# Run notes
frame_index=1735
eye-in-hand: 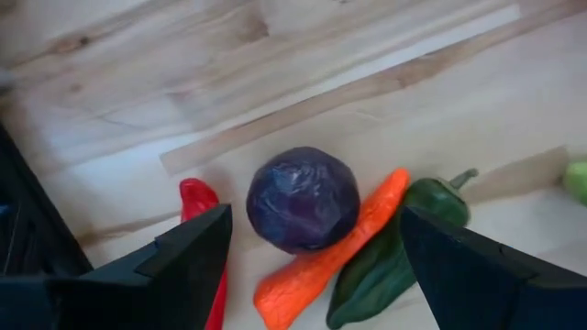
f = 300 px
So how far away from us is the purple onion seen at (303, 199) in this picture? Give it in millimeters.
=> 159
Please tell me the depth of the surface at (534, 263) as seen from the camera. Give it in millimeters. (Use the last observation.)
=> 66
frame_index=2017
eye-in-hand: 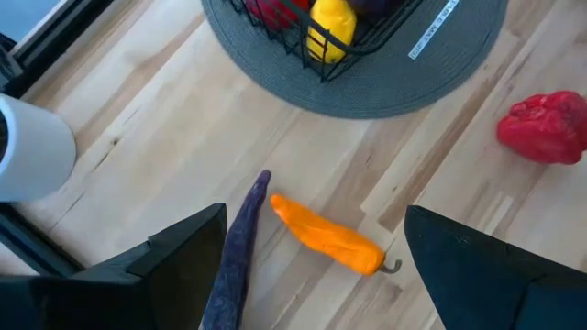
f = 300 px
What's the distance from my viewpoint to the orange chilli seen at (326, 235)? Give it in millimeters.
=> 287
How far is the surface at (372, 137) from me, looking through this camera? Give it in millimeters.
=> 324
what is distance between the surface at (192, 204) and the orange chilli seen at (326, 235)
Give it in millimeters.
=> 142
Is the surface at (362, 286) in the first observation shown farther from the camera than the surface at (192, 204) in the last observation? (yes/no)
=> no
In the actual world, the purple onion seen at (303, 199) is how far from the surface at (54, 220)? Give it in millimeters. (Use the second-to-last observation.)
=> 173
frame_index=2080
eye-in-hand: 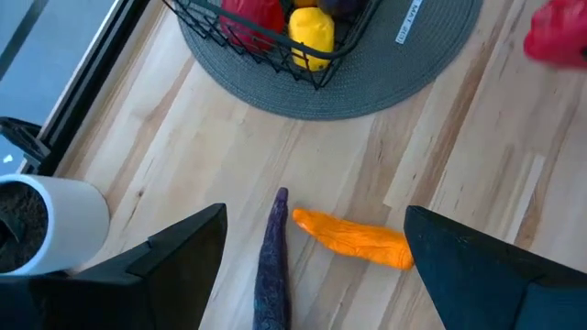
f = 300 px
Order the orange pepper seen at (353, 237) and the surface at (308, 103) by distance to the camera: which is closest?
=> orange pepper seen at (353, 237)
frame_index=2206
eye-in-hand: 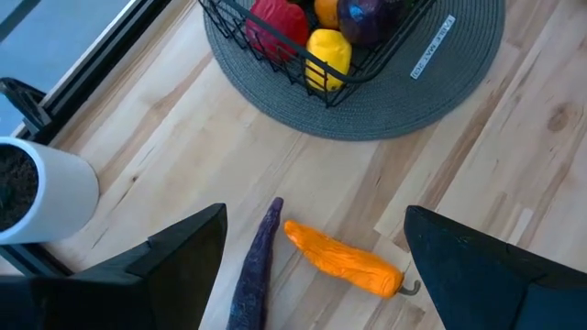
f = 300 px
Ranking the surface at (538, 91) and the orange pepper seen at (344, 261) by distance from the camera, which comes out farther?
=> surface at (538, 91)
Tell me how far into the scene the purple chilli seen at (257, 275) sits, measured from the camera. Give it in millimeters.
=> 286
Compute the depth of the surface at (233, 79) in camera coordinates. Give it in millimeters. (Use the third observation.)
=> 344
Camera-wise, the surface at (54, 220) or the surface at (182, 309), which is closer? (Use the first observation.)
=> surface at (182, 309)
